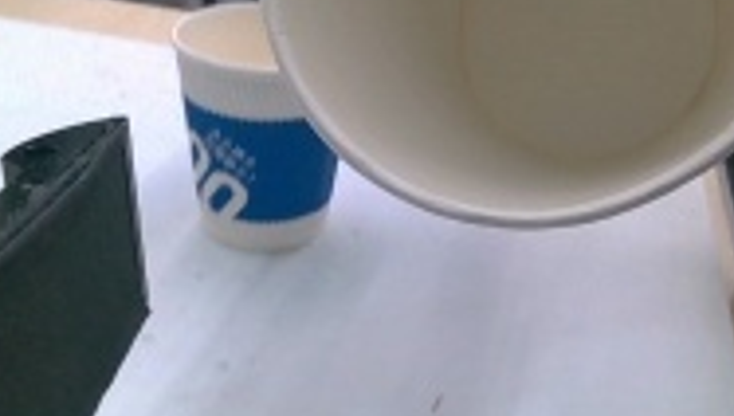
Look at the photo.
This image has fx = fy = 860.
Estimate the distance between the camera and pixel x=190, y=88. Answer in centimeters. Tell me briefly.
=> 34.3 cm.
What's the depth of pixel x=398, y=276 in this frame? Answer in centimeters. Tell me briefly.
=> Somewhere near 37.3 cm.
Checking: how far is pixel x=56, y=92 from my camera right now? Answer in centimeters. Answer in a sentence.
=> Pixel x=56, y=92 sits about 50.1 cm away.
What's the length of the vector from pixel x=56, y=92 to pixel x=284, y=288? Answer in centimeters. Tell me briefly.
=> Looks like 22.7 cm.
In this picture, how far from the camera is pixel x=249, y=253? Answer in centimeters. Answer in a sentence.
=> It's 38.0 cm away.
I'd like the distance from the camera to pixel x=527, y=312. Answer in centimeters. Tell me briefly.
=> About 35.8 cm.
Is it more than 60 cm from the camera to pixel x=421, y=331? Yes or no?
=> no
